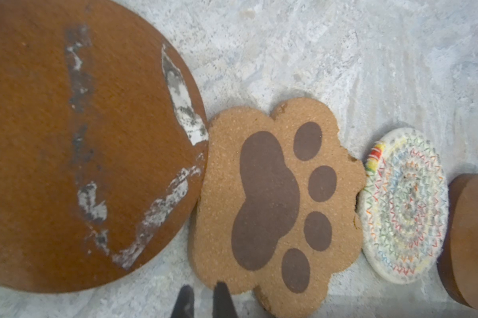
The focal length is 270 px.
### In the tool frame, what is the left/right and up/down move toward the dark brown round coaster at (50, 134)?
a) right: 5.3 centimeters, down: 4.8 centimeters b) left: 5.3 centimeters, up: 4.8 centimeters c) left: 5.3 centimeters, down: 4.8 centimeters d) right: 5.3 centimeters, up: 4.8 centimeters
b

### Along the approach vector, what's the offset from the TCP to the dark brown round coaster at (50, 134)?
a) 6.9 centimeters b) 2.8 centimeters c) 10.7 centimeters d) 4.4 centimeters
b

